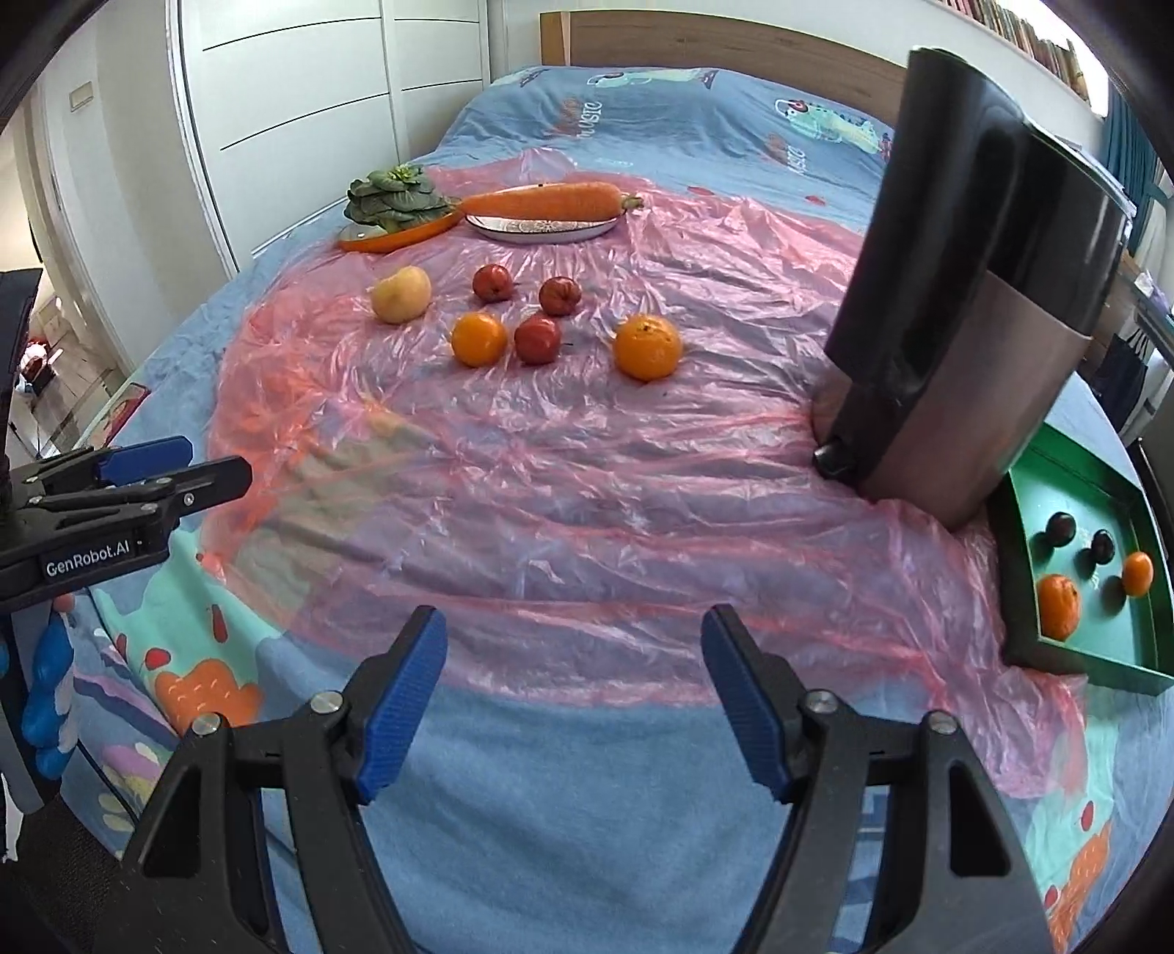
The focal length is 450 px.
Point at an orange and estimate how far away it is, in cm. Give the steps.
Pixel: (646, 346)
Edges: (615, 340), (681, 356)
Apparent span = sqrt((681 - 615)^2 + (356 - 340)^2) = 68 px
True span ≈ 4.3 cm
Distance = focal length * true span / apparent span = 450 * 4.3 / 68 = 28.5 cm
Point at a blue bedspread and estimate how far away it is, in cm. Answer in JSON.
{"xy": [527, 826], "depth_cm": 13.4}
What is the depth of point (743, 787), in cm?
14.0
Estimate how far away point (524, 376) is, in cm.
28.6
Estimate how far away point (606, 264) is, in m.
0.36
